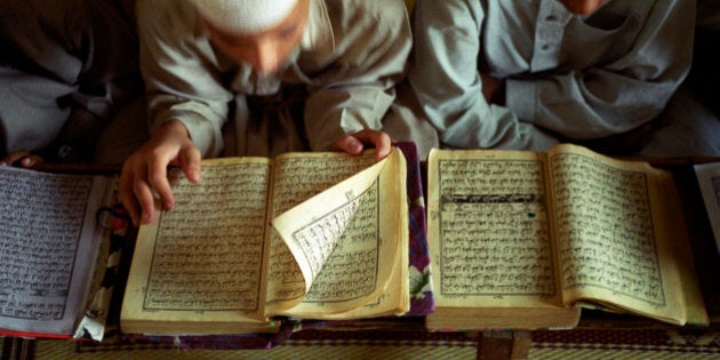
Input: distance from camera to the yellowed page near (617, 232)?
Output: 101.7 cm
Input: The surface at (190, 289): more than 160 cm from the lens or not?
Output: no
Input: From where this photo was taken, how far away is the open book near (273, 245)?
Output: 100.0 cm
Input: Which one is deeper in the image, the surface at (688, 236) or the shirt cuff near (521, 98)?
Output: the shirt cuff near (521, 98)
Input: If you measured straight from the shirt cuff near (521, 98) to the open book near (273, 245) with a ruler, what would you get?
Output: 55.9 cm
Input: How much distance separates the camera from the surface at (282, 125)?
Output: 137.4 cm
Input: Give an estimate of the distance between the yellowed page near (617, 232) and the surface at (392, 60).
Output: 42.3 cm
